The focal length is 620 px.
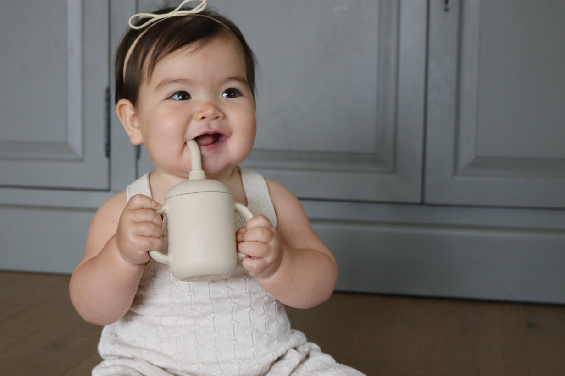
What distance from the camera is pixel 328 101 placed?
50.8 inches

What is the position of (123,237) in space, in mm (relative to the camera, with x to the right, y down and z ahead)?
(-157, 48, 612)

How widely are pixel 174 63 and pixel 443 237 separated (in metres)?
0.80

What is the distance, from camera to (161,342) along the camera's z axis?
71cm

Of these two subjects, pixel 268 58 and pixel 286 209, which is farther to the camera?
pixel 268 58

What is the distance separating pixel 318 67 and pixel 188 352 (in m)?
0.75

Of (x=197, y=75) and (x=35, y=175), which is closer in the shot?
(x=197, y=75)

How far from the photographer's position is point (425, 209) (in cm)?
131

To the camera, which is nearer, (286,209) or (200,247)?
(200,247)

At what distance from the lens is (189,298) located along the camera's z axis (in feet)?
2.34

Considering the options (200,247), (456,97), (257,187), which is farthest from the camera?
(456,97)

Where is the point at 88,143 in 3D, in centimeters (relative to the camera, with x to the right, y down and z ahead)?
(-43, -10, 138)

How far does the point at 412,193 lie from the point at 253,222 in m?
0.74

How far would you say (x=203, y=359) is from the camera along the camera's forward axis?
0.71 meters

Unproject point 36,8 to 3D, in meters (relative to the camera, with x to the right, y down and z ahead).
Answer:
(-0.55, -0.40, 1.37)

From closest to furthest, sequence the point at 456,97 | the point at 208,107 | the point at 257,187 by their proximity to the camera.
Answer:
1. the point at 208,107
2. the point at 257,187
3. the point at 456,97

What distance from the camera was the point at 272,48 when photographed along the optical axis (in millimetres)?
1294

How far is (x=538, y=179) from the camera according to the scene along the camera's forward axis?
1.25 metres

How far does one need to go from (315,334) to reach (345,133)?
430mm

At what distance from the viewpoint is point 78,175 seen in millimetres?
1393

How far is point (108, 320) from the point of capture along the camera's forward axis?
71 centimetres

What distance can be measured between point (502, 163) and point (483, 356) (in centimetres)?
42

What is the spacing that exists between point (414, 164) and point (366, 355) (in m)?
0.44
